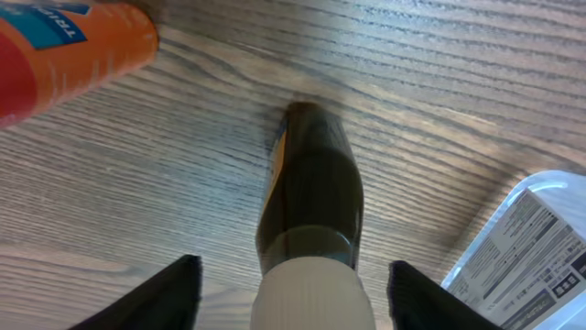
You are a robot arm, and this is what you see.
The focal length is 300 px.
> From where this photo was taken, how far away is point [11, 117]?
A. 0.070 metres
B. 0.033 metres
A
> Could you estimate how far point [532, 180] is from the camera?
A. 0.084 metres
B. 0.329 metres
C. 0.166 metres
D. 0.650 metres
C
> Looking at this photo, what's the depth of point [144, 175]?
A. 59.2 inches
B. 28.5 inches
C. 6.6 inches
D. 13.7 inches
C
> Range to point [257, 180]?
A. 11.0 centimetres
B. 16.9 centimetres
B
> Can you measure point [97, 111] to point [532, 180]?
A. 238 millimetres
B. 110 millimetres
A
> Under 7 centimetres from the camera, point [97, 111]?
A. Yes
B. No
B
